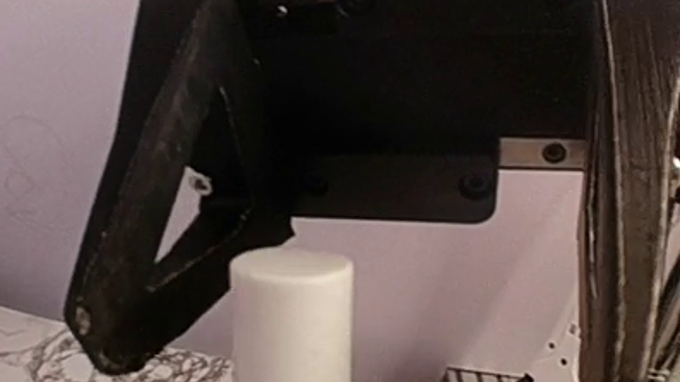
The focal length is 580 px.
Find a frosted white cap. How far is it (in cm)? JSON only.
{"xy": [290, 293], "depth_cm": 6.6}
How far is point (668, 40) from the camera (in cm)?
6.7
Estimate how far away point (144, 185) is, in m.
0.089
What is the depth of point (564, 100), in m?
0.118
